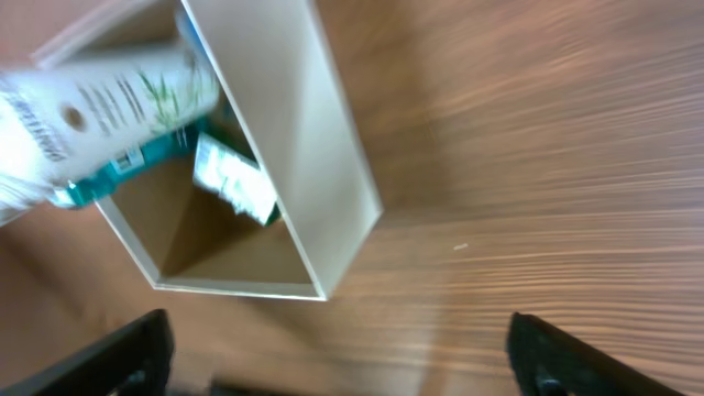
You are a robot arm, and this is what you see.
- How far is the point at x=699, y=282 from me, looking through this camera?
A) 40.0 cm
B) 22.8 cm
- B)
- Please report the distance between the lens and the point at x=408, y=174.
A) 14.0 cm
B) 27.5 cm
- B)
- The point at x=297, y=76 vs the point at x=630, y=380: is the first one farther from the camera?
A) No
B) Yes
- B)
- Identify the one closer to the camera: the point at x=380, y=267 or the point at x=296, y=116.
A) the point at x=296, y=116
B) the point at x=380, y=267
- A)
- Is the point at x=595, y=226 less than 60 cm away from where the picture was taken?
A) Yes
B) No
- A)
